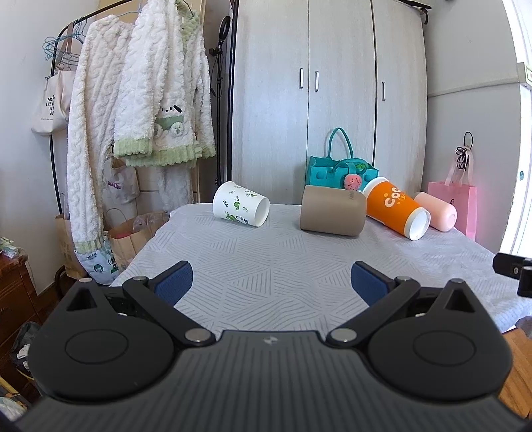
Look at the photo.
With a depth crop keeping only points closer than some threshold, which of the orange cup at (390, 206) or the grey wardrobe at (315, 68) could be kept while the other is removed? the orange cup
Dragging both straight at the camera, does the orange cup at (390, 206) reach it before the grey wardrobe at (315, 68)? yes
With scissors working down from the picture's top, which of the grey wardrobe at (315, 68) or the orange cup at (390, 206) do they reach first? the grey wardrobe
